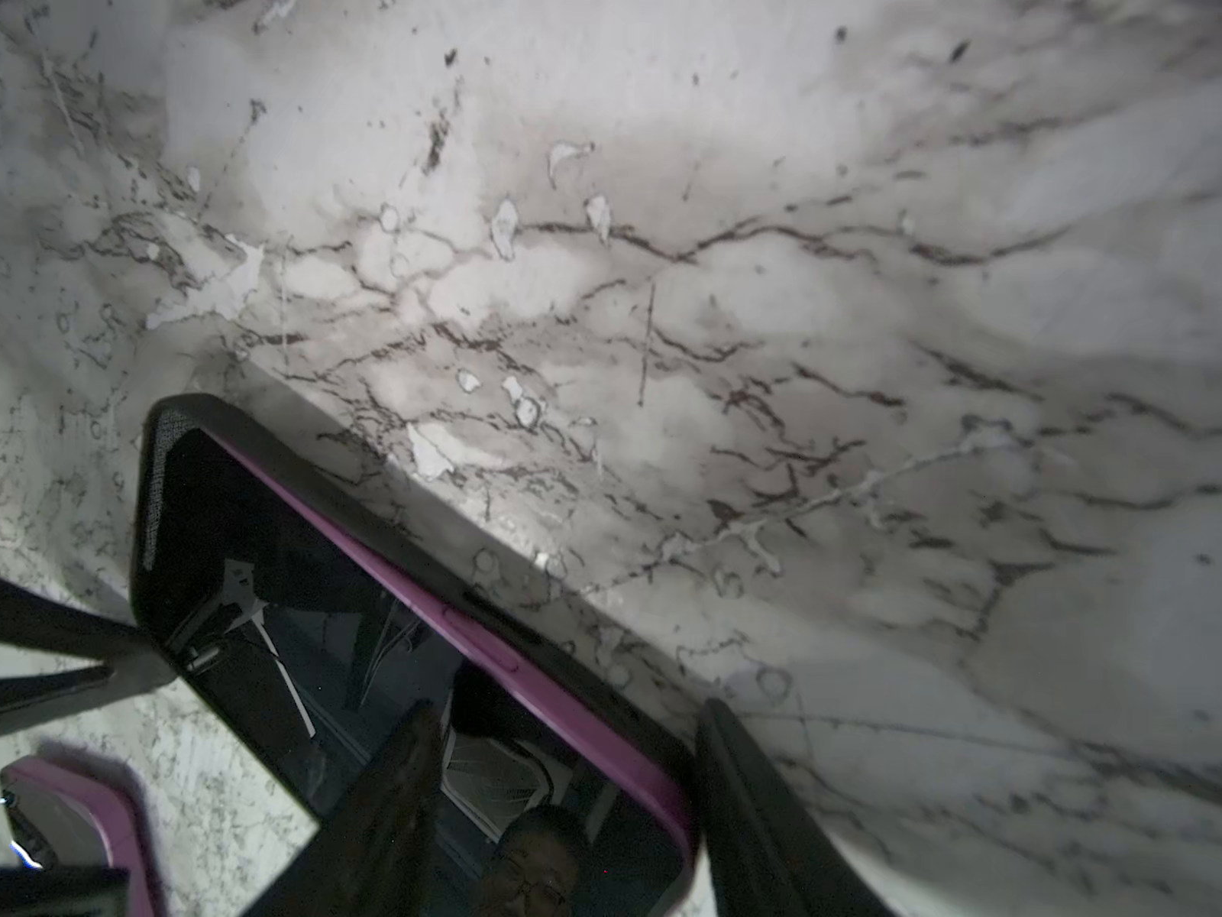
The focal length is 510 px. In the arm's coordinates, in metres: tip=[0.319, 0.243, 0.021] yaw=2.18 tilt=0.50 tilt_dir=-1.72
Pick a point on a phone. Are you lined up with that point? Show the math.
Phone: pixel (312, 622)
Going straight down, the gripper lands at: (564, 734)
Error right in the picture ≈ -0.063 m
Error up in the picture ≈ 0.009 m
Picture right, in the arm's axes = (cos(yaw), sin(yaw)) = (cos(2.18), sin(2.18)) = (-0.572, 0.820)
Picture up, in the arm's axes = (-sin(yaw), cos(yaw)) = (-0.820, -0.572)
Move = error right × picture right + error up × picture up = -0.063 × (-0.572, 0.820) + 0.009 × (-0.820, -0.572) = (0.029, -0.057) m
Target = tip + move = (0.319, 0.243) + (0.029, -0.057) = (0.348, 0.186) m
Length of the move = √(0.029² + (-0.057)²) = 0.064 m
Lined up (within 0.02 m)? 0.064 ≥ 0.02, so no
